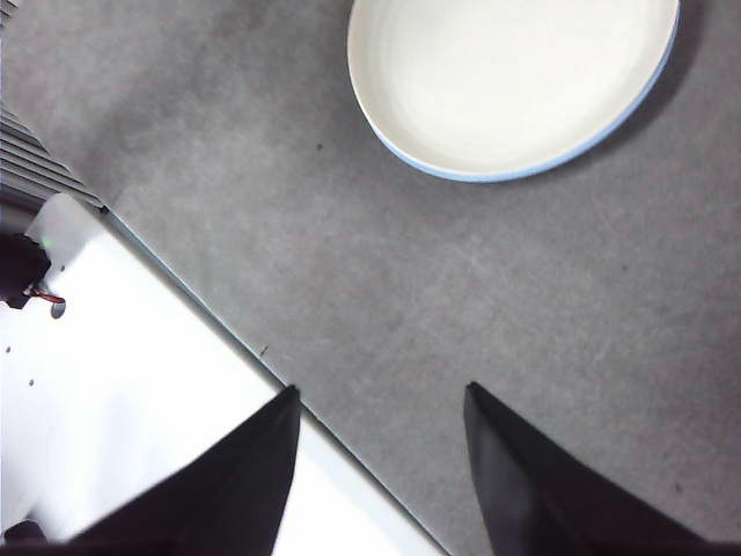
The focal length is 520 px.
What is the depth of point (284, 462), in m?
0.11
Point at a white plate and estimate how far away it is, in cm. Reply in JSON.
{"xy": [479, 89], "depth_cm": 34.7}
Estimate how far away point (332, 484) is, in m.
0.33
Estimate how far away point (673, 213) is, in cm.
28.9
